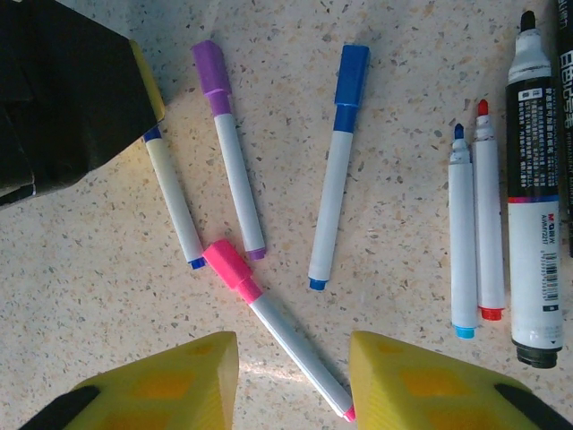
If I want to set a napkin beside the blue pen at 354,58 on the side away from the purple pen at 209,62, which side of the blue pen at 354,58 is that in the image, left or right?
Right.
If we want the blue pen at 354,58 and the pink pen cap at 221,255 less likely to touch, which way should the blue pen at 354,58 be nudged sideways in the picture, right or left?
Right.
If the photo is rotated 90 degrees clockwise, which ends up farther right: the purple pen at 209,62 or the pink pen cap at 221,255?
The purple pen.
Which has less clearance from the photo's bottom edge, the purple pen at 209,62 or the pink pen cap at 221,255?
The pink pen cap.
